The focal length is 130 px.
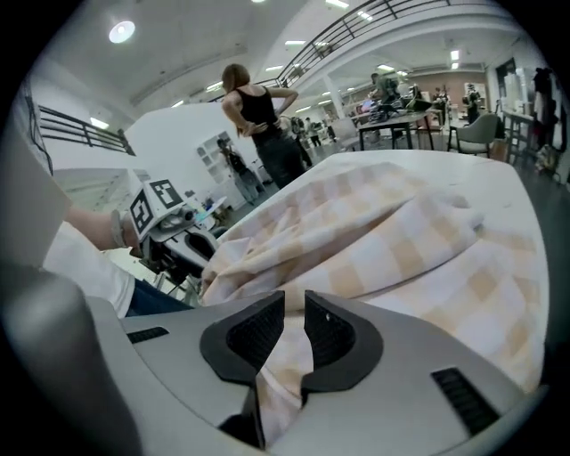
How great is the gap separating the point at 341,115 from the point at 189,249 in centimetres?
567.5

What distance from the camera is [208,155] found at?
3.07 meters

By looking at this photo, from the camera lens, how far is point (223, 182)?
11.474 ft

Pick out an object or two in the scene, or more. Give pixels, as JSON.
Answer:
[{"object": "tablecloth", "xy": [402, 240]}]

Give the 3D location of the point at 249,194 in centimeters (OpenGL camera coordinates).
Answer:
(-110.9, 89.5, -351.2)

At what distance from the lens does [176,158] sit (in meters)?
2.65

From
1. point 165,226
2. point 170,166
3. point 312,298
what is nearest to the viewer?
point 312,298

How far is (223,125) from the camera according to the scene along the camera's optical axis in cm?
296.6

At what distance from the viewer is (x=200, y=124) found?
264.4 cm

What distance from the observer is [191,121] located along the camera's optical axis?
2478mm

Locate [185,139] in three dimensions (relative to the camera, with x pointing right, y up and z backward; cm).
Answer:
(-271.6, 228.3, -258.8)

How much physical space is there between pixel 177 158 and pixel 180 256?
13.620 ft

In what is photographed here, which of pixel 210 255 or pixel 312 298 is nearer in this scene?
pixel 312 298

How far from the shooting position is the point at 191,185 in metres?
3.08

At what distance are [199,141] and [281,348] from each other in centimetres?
432.5

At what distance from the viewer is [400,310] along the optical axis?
0.11 meters

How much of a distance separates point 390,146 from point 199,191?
500.2 cm
